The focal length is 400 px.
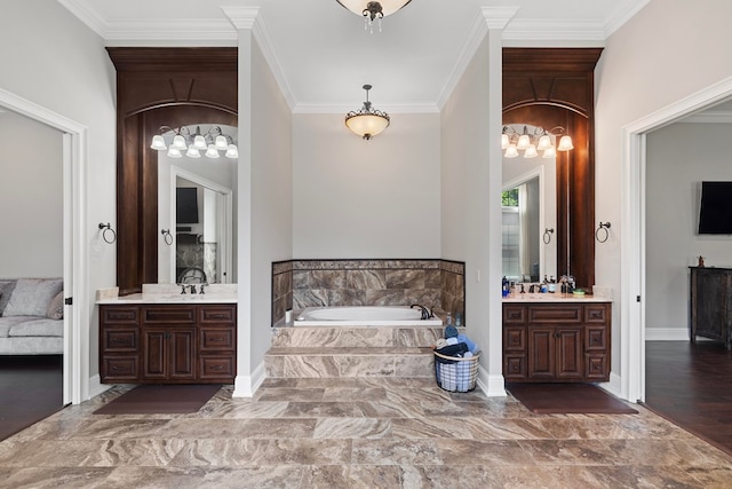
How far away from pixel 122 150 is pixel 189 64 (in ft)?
3.45

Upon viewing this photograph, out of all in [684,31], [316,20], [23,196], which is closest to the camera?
[684,31]

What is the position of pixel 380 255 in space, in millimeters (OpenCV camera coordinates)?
(199, 159, 5535)

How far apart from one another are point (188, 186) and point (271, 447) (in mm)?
2869

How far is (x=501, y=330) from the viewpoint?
3.54 meters

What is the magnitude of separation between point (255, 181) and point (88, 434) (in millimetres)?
2279

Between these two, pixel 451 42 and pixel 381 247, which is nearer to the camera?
pixel 451 42

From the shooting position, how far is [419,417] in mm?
3029

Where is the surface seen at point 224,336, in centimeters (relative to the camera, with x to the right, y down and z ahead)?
(-128, 83, 359)

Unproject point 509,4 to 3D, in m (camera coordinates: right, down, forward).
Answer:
(1.20, -2.00, 3.31)

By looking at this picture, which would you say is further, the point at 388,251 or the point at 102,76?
the point at 388,251

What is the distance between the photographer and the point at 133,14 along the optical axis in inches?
138

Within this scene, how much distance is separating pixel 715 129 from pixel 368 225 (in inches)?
199

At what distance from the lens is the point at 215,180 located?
425 cm

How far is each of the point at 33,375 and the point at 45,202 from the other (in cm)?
225

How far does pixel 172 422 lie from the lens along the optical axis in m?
2.97

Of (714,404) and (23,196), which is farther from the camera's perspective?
(23,196)

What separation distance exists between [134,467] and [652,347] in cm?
578

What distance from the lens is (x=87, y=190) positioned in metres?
3.41

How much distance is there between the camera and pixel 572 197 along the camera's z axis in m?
4.19

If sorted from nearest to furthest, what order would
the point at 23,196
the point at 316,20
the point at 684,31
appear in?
1. the point at 684,31
2. the point at 316,20
3. the point at 23,196

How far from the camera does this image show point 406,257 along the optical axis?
5527mm

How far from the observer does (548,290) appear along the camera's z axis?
4152mm
